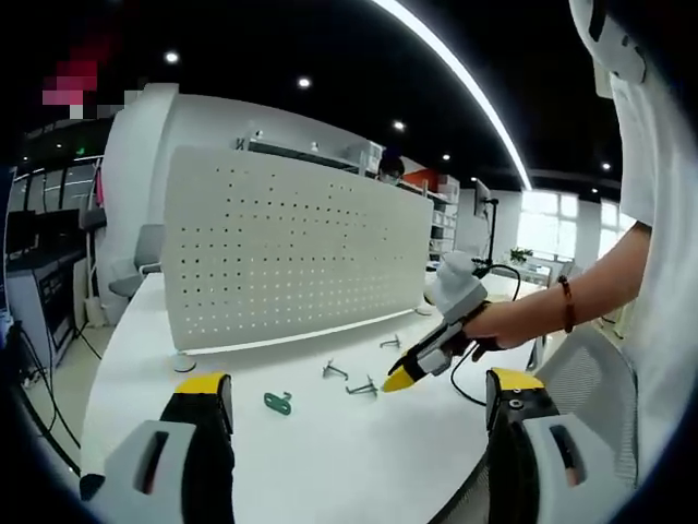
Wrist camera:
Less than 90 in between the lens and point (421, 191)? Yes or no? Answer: No
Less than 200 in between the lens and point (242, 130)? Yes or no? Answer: Yes
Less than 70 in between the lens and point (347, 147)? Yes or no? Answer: No
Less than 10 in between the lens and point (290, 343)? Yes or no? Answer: No
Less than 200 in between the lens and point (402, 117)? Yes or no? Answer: Yes
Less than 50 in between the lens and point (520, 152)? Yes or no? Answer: No
